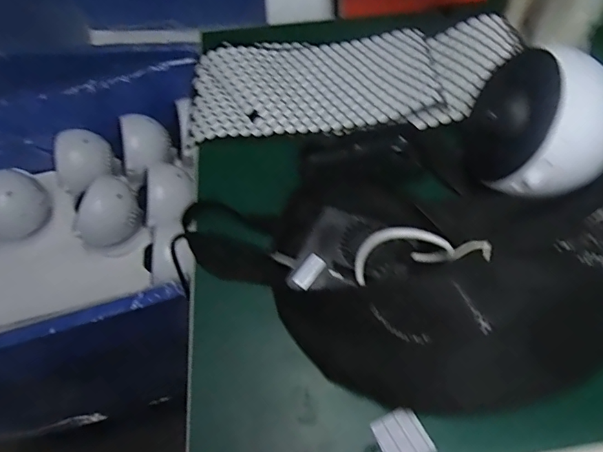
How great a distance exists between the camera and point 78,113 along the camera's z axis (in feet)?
2.561

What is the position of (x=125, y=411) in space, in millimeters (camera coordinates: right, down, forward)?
(-273, 288, 733)

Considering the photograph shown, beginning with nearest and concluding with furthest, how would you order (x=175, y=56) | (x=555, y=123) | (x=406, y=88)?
(x=555, y=123)
(x=406, y=88)
(x=175, y=56)

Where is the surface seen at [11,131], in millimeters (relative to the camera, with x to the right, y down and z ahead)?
(-480, -157, 782)

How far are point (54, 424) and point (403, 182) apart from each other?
2.058 feet

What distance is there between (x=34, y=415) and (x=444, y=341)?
62.3 cm

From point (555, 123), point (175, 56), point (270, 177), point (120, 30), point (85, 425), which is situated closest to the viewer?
point (555, 123)

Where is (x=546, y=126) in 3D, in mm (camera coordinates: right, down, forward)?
(159, -65, 307)

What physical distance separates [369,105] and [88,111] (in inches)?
21.09

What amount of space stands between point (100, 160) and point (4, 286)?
0.261 meters

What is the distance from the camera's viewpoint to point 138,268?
791 mm

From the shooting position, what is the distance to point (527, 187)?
32.4 cm

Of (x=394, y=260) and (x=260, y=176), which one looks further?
(x=260, y=176)

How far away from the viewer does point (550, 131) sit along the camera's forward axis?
0.303 m

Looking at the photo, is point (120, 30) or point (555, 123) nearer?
point (555, 123)

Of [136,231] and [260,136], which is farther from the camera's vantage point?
[136,231]

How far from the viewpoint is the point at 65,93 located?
750mm

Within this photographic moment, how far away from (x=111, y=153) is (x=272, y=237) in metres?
0.586

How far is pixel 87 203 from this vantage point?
71.0 centimetres

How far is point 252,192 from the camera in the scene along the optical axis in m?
0.396

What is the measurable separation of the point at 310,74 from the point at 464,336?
0.991 feet

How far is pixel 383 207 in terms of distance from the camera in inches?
14.61

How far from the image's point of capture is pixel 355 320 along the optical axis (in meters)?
0.324
